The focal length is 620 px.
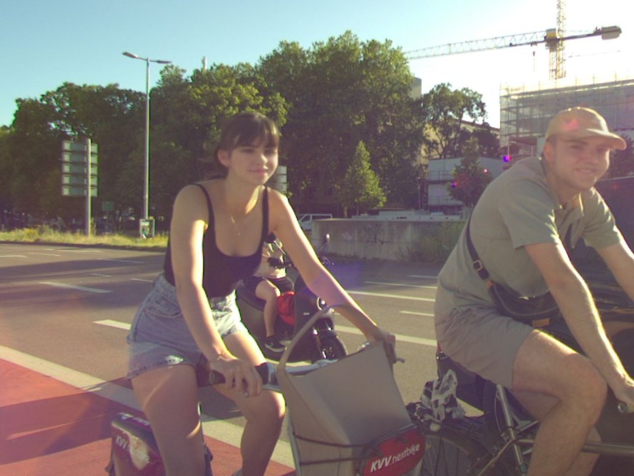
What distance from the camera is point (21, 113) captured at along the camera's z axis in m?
83.9

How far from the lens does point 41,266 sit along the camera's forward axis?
797 inches

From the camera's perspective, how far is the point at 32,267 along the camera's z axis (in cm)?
2017

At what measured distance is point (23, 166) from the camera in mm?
84176

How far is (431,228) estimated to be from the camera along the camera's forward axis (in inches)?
77.2

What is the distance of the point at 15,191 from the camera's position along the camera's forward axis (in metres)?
81.5

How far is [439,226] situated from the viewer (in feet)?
6.13

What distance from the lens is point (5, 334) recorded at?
8537 millimetres
